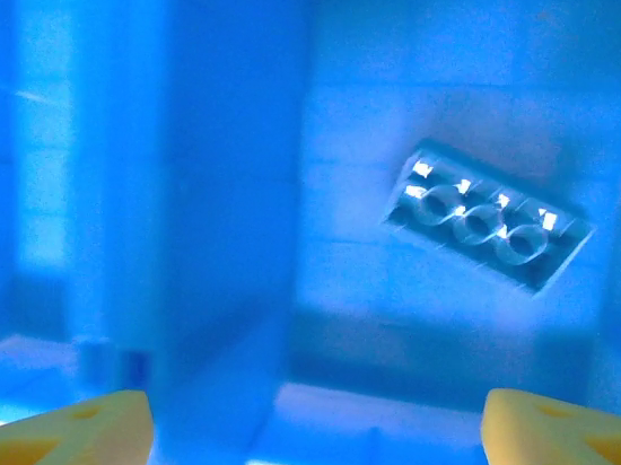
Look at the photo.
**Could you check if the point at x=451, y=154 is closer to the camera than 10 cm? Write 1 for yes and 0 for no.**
0

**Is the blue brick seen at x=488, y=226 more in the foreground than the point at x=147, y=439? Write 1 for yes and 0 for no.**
0

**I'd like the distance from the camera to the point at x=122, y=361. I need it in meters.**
0.103

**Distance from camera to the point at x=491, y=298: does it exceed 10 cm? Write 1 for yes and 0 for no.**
1

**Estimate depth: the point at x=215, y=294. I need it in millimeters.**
130

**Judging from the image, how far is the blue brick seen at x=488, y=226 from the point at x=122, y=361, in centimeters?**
13.5

